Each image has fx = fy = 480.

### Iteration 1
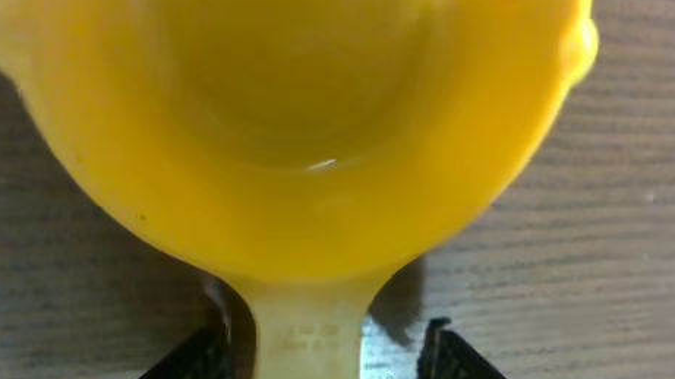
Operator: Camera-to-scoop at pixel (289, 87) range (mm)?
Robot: ~82 millimetres
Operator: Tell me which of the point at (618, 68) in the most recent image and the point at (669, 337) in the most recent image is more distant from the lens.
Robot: the point at (669, 337) in the most recent image
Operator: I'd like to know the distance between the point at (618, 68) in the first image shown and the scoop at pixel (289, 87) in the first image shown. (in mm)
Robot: ~69 millimetres

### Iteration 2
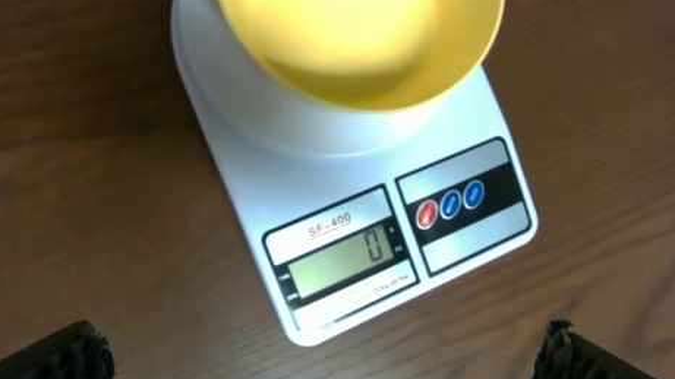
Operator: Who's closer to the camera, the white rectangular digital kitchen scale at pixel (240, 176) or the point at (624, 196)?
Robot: the white rectangular digital kitchen scale at pixel (240, 176)
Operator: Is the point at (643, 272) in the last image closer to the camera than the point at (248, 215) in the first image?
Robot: no
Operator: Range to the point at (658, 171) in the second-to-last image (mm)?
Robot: ~109 millimetres
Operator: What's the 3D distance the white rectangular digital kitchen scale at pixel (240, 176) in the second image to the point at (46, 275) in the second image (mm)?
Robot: ~105 millimetres
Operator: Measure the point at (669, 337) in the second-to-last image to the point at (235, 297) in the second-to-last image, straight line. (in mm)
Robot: ~114 millimetres
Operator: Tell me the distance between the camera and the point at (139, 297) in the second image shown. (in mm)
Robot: ~232 millimetres
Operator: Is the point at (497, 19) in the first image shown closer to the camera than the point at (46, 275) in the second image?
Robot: yes
